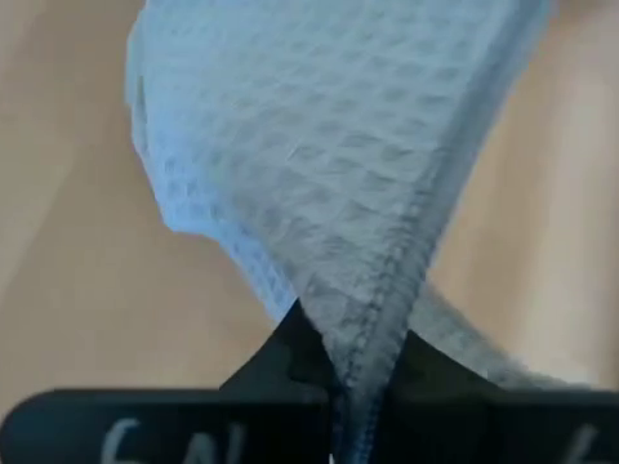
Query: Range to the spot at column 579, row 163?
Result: The spot at column 579, row 163 sits about 12.9 inches away.
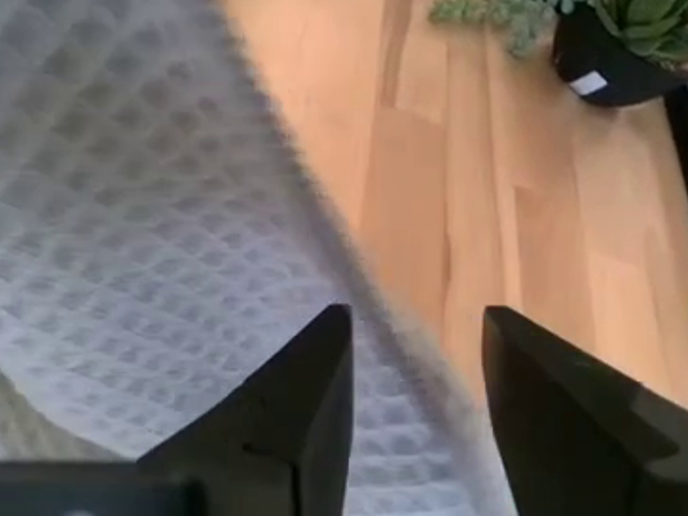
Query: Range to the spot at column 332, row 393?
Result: The spot at column 332, row 393 sits about 3.1 inches away.
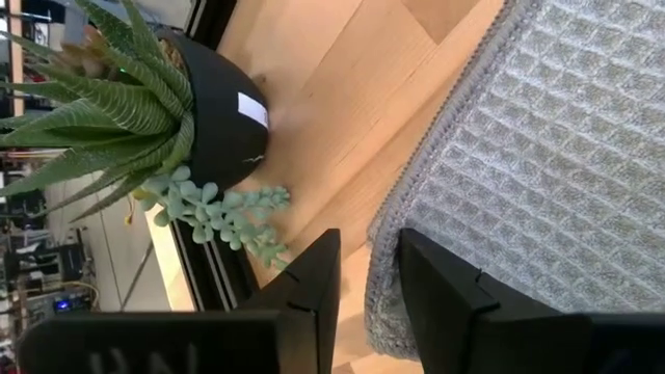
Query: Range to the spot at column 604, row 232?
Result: The spot at column 604, row 232 sits about 3.8 inches away.
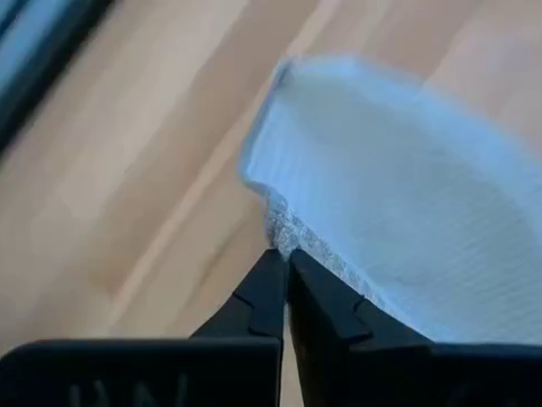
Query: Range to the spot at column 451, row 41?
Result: The spot at column 451, row 41 sits about 9.8 inches away.
